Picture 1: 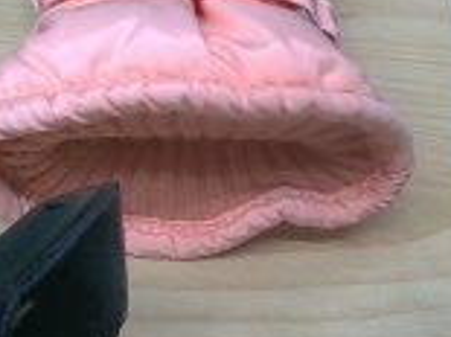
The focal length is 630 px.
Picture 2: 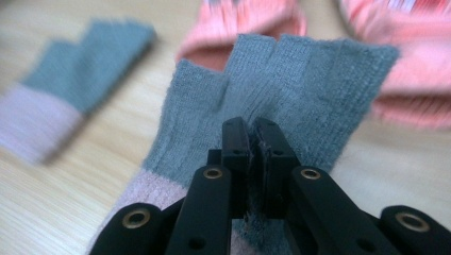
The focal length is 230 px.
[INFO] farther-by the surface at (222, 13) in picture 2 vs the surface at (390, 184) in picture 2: 1.4 in
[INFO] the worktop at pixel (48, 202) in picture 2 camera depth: 6.6 in
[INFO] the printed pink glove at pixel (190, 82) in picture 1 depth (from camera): 4.8 in
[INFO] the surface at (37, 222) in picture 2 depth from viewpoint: 6.4 in
